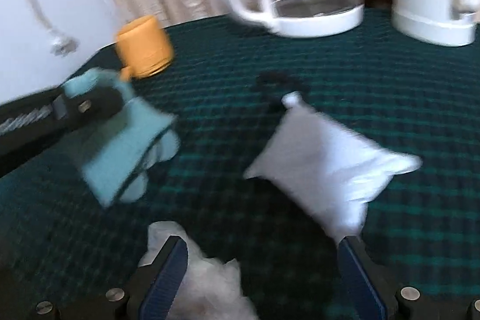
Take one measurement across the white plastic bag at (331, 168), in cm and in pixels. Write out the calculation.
True size ≈ 5.6 cm
Endpoints: (308, 213), (352, 130)
Apparent size = √((352 − 308)² + (213 − 130)²) = 94 px
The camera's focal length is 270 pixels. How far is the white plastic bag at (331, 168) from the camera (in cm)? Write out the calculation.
Depth = focal length × true size ÷ apparent size = 270 × 5.6 ÷ 94 = 16.1 cm
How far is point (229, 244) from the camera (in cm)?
16.8
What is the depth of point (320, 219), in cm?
15.3
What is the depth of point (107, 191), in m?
0.146
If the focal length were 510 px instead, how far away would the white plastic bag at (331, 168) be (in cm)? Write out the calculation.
Depth = focal length × true size ÷ apparent size = 510 × 5.6 ÷ 94 = 30.4 cm
